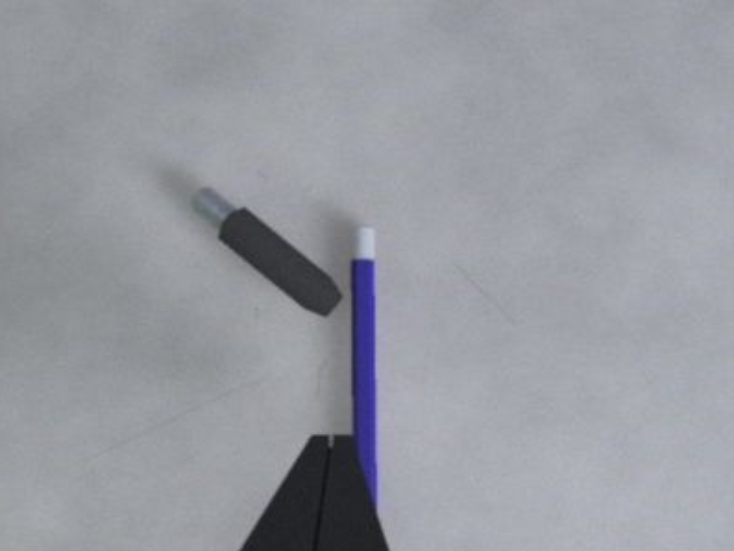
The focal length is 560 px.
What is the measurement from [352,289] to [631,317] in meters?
0.093

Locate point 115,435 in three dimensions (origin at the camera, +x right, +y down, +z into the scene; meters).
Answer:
(-0.081, 0.051, 0.177)

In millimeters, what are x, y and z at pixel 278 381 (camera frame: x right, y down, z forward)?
(-29, 35, 180)

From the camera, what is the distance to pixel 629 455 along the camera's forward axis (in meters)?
0.180

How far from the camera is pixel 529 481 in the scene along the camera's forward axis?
0.179 metres

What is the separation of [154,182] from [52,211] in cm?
3.4

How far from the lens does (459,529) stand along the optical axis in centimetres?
17.7

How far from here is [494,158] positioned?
188 mm

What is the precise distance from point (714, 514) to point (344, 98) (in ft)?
0.598

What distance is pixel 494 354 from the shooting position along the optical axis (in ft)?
0.597

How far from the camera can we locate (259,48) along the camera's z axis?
0.189 m

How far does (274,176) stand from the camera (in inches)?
7.31

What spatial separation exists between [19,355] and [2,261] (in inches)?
1.23

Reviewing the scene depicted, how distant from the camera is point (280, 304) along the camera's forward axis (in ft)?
0.597
